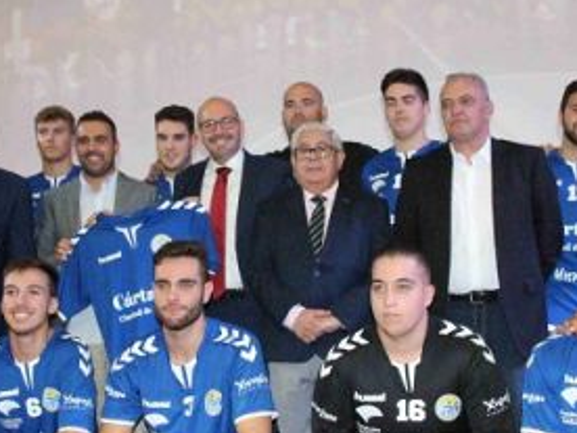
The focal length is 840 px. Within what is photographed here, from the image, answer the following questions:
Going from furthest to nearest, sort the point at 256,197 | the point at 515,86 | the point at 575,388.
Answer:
the point at 515,86 → the point at 256,197 → the point at 575,388

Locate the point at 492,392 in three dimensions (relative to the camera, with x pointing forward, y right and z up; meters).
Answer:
(2.80, 0.68, -0.59)

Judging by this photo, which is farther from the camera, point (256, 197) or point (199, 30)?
point (199, 30)

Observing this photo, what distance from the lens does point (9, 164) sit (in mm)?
6456

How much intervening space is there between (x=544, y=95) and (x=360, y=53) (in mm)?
1291

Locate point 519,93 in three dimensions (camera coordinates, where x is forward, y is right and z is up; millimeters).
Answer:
(5664, 1556, 829)

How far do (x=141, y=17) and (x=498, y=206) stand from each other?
3862 mm

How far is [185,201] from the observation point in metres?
3.86

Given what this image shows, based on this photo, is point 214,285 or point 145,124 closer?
point 214,285

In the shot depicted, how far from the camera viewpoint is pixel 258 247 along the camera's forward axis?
360cm

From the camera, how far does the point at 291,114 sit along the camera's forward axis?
171 inches

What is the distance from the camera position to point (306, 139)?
3.56m

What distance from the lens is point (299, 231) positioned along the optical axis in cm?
355

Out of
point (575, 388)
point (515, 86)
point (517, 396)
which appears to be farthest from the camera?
point (515, 86)

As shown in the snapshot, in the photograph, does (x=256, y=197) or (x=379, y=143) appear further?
(x=379, y=143)

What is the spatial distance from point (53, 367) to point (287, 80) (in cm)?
326

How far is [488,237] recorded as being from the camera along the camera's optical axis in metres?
3.39

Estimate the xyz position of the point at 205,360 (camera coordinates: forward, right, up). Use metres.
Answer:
(3.15, -0.31, -0.54)

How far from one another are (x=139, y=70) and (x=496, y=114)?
104 inches

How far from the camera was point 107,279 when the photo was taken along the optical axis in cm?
383

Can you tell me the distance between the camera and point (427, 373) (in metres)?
2.84

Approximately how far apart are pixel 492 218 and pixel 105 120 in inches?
80.7

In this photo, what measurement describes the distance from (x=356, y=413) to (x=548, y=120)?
133 inches
